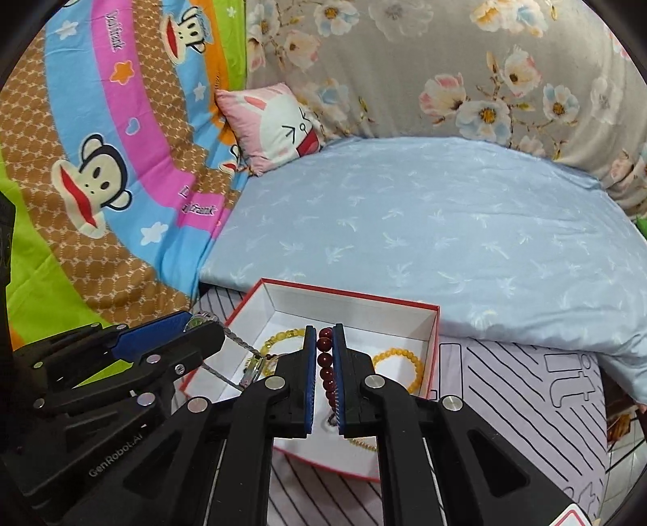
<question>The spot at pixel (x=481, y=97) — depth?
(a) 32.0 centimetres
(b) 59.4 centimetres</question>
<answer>b</answer>
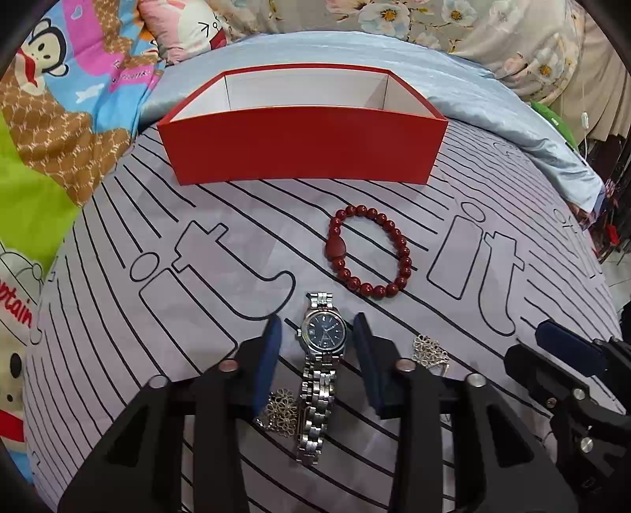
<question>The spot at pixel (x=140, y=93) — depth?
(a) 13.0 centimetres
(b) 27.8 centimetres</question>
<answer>b</answer>
